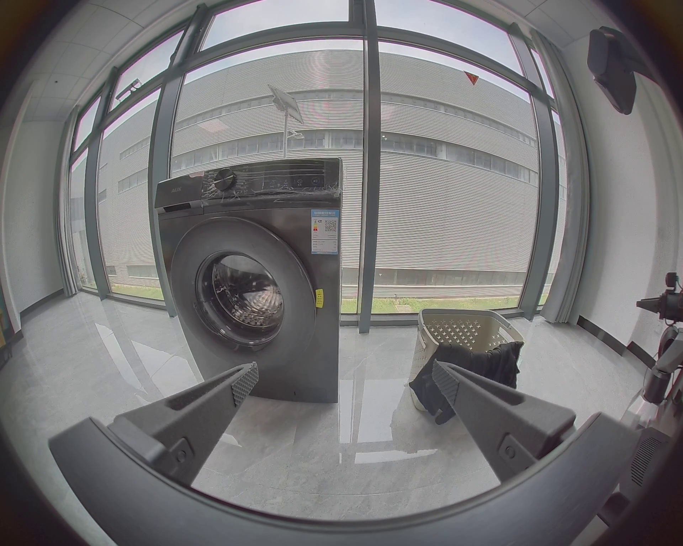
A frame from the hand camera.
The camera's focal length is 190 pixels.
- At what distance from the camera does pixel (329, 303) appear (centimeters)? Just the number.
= 50.2
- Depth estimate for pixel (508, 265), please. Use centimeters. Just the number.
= 116.5
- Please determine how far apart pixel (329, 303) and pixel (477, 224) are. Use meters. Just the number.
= 1.206
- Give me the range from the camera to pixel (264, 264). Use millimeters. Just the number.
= 446
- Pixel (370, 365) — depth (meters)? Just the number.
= 0.868
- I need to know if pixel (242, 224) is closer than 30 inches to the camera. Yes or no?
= Yes
